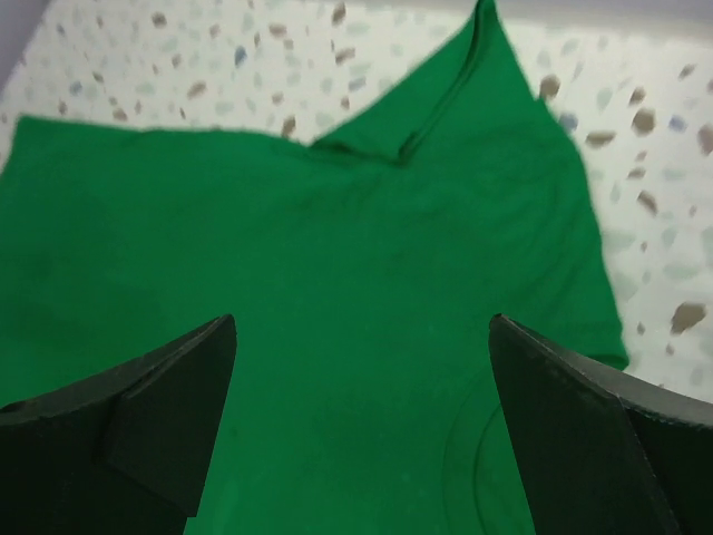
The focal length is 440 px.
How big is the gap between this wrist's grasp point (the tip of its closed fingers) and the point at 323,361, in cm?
18.2

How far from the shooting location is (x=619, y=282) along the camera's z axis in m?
0.28

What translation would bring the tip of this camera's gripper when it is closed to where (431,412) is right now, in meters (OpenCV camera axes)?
(0.046, 0.075, 0.144)

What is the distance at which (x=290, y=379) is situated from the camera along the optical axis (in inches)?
12.84

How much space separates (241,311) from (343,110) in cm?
18.8

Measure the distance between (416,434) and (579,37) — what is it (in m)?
0.32

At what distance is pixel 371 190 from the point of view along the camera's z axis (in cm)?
34.6

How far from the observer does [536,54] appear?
1.109 feet

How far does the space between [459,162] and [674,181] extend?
5.66 inches

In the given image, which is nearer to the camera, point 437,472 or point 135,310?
point 437,472

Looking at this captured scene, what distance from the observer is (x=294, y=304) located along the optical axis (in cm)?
34.0

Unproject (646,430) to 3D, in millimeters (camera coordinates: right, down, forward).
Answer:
(43, 24, 67)

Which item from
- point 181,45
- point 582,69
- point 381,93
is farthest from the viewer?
point 181,45

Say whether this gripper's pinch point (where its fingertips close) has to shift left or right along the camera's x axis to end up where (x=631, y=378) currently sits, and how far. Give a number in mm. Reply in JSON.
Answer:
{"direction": "right", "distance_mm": 58}

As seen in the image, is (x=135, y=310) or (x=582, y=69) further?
(x=135, y=310)

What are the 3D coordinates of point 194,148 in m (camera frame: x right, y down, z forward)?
(-0.158, -0.116, 0.402)

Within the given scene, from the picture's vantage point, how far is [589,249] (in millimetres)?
291

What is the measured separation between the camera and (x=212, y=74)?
0.42 meters

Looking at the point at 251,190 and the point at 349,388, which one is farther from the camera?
the point at 251,190

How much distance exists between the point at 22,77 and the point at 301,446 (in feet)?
1.72

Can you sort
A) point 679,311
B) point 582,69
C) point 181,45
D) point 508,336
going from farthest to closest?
point 181,45 → point 582,69 → point 679,311 → point 508,336

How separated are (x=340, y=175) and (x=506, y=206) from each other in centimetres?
13.2

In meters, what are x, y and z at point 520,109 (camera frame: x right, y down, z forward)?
(0.117, -0.123, 0.327)

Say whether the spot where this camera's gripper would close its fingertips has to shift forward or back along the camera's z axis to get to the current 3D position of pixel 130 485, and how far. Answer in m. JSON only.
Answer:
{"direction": "back", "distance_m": 0.066}

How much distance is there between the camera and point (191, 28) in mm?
444

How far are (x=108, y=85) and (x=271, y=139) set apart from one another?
218 mm

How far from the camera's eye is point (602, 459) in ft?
0.26
